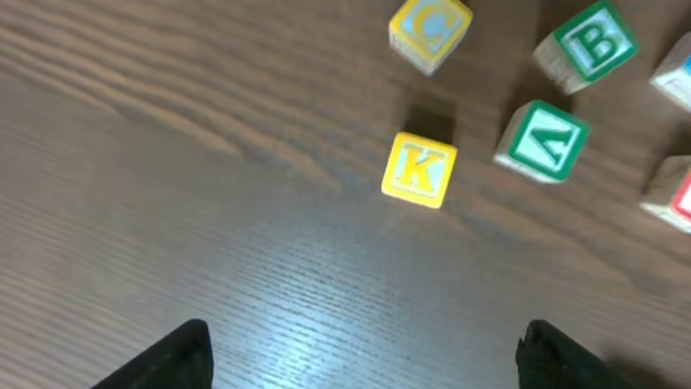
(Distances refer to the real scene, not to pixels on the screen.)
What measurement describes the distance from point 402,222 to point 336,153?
0.052m

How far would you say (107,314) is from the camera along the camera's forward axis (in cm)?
28.3

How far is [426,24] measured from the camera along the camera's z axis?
0.224 metres

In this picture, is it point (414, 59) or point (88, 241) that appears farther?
point (88, 241)

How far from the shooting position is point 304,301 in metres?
0.268

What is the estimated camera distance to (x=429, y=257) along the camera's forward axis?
259 mm

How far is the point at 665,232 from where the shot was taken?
9.59 inches

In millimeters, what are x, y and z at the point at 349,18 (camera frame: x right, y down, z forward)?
(3, -96, 258)

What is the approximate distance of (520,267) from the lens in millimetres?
253

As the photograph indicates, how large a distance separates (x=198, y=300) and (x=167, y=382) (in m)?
0.208

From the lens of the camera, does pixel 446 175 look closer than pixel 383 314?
Yes

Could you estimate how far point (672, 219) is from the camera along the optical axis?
22.9 centimetres

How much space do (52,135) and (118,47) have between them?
0.213 ft

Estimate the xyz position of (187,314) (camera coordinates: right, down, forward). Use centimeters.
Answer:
(-9.0, 6.9, 27.7)

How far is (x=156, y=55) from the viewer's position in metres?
0.272

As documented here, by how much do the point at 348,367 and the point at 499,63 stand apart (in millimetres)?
185

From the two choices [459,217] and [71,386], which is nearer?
[459,217]

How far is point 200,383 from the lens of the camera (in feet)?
0.302

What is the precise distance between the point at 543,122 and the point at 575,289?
0.095m

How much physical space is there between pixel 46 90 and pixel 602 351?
0.345 metres

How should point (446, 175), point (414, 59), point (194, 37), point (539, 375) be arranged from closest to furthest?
point (539, 375) → point (446, 175) → point (414, 59) → point (194, 37)

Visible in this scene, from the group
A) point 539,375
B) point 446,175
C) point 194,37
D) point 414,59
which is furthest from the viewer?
point 194,37

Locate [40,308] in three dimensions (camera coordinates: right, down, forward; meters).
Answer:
(-0.180, 0.067, 0.287)
